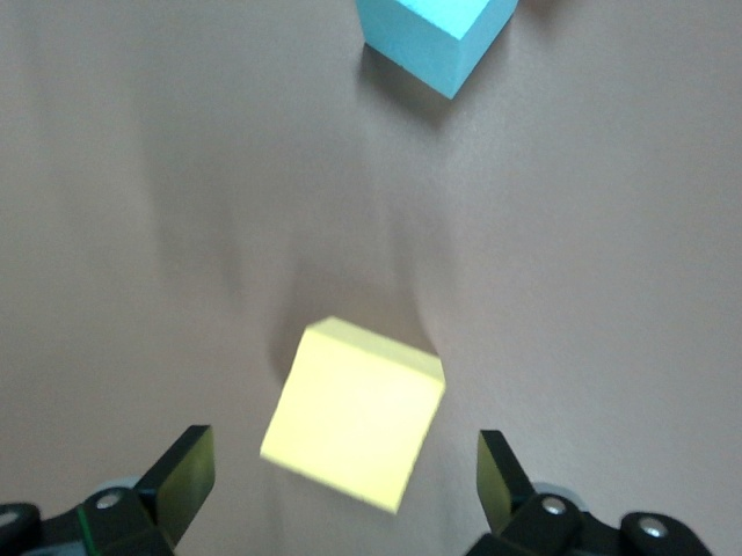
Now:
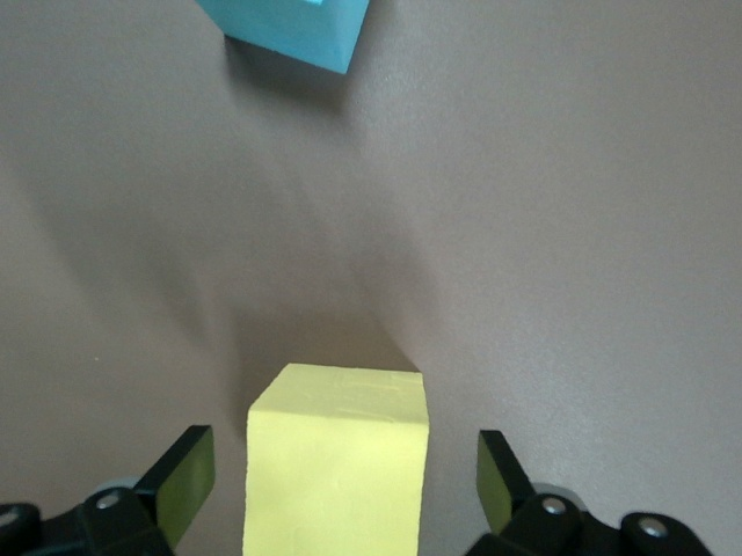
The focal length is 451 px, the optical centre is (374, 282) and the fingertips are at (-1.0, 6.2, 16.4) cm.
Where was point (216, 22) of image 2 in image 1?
[362, 30]
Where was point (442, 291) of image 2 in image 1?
[476, 294]
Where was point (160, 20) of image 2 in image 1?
[317, 16]
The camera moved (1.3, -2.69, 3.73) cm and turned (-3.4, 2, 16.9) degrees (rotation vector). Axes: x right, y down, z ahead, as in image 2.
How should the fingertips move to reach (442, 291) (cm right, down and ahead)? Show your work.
In image 1: (476, 294)
Lens distortion: small
Corrected for the turn = (476, 294) rotated by (3.4, -2, -16.9) degrees = (455, 240)
Disparity in y = 240 - 291 = -51 px
Pixels from centre = 240 - 282 = -42 px
Depth = (focal length * move down - pixels from centre * move ahead) / disparity = (451 * (-2.69) - (-42) * 3.73) / (-51) = (-1213.19 - (-156.66)) / (-51) = -1056.53 / (-51) = 20.7 cm
Right of the camera = (x - centre x) * depth / focal length = (442 - 374) * 20.7 / 451 = 3.1 cm
Down from the camera = (y - centre y) * depth / focal length = (291 - 282) * 20.7 / 451 = 0.4 cm
Offset = (right, down, depth) - fingertips = (3.1, 0.4, 20.7) - (-1.0, 6.2, 16.4) = (4.1, -5.8, 4.3) cm
If I closed now, would that point be between the fingertips? no
